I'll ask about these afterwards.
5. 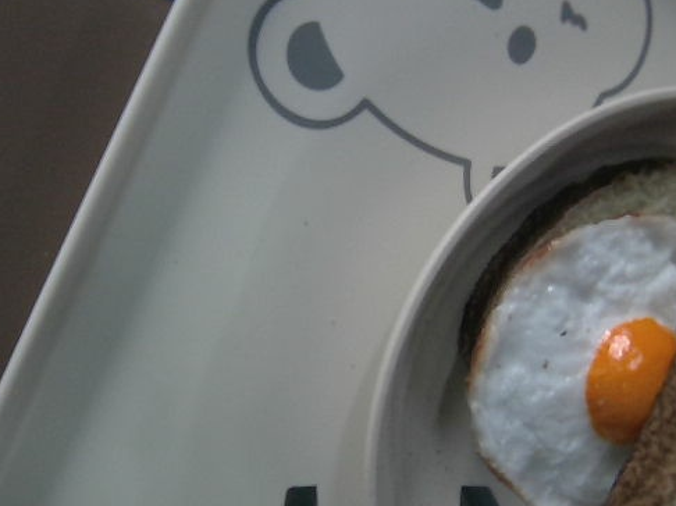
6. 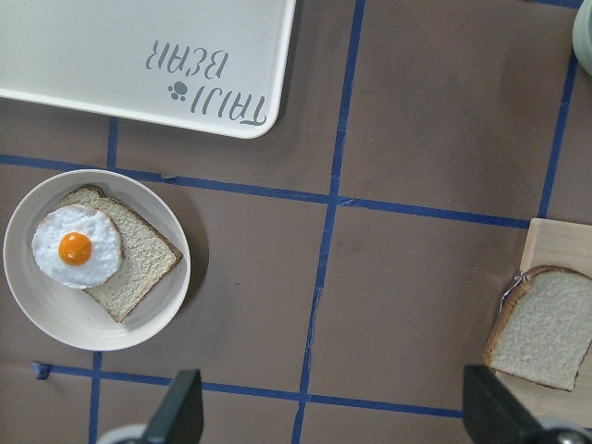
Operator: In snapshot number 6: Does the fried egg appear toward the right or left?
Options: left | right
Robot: left
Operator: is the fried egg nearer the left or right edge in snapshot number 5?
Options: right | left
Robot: right
